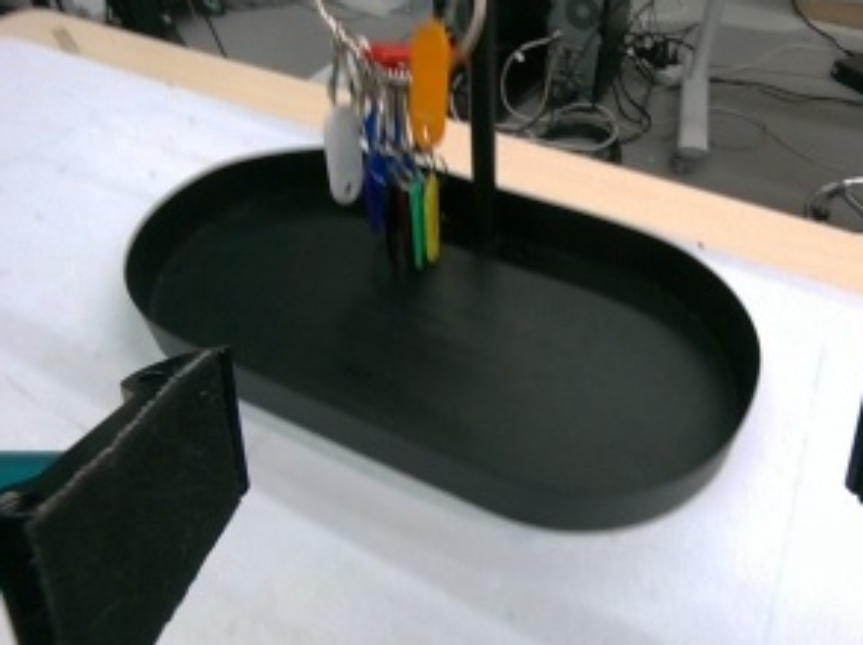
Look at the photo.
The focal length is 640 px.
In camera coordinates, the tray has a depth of 0.290m.
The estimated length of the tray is 0.294m.
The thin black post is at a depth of 0.289m.
